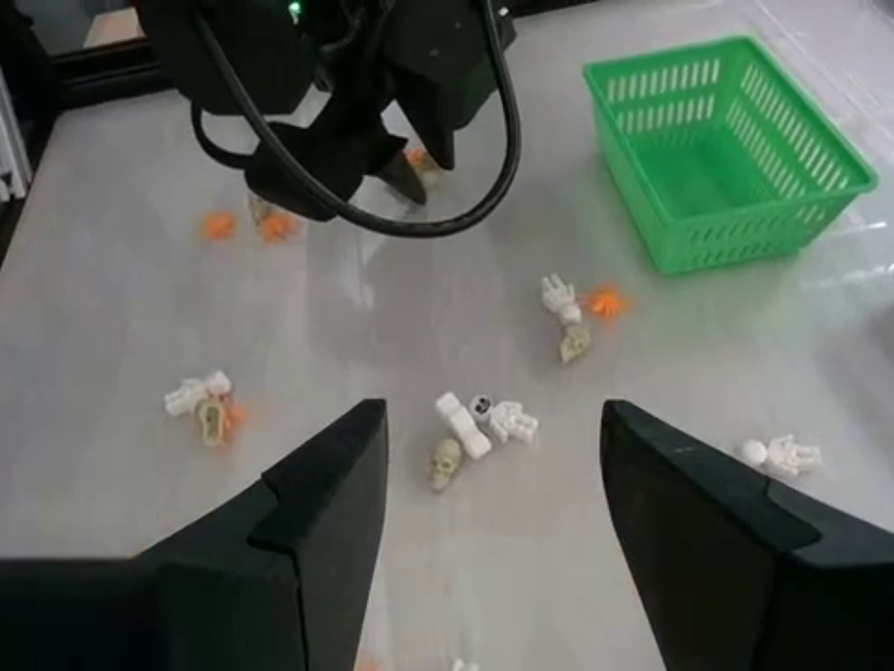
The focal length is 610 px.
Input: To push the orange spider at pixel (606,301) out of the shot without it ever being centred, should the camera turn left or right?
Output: Left
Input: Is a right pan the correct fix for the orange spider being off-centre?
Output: Yes
